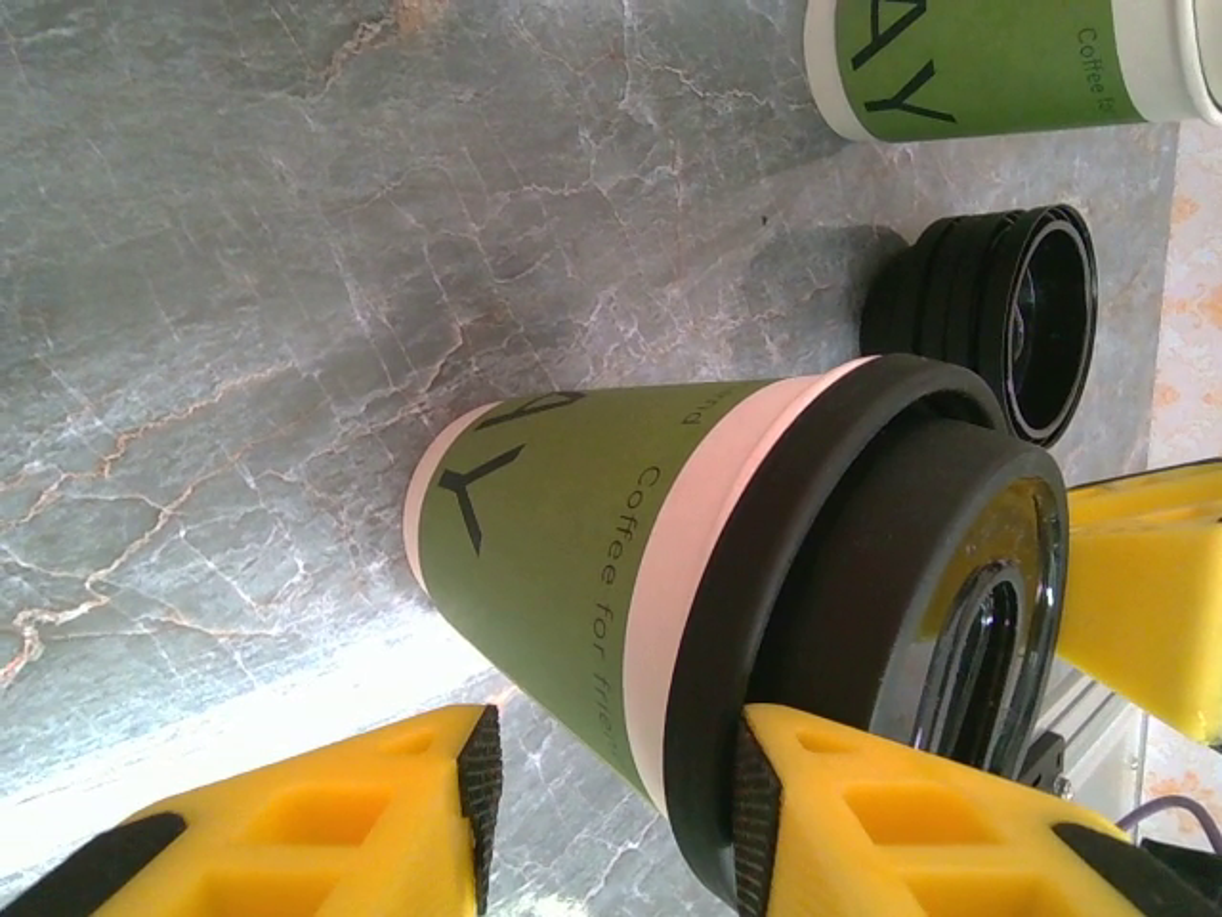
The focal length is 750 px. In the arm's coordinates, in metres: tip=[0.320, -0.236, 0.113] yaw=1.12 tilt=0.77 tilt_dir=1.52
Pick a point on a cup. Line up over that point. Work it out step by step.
Cup: pixel (898, 67)
Going straight down, the gripper lands at: (315, 557)
Gap right in the picture ≈ 0.173 m
Gap up in the picture ≈ 0.128 m
Picture right, in the arm's axes = (cos(yaw), sin(yaw)) = (cos(1.12), sin(1.12)) = (0.436, 0.900)
Picture up, in the arm's axes = (-sin(yaw), cos(yaw)) = (-0.900, 0.436)
Move = gap right * picture right + gap up * picture up = 0.173 * (0.436, 0.900) + 0.128 * (-0.900, 0.436) = (-0.040, 0.212) m
Target = tip + move = (0.320, -0.236) + (-0.040, 0.212) = (0.280, -0.024) m
Distance to move = sqrt((-0.040)^2 + 0.212^2) = 0.216 m
Lined up already (within 0.02 m)? 0.216 >= 0.02, so no
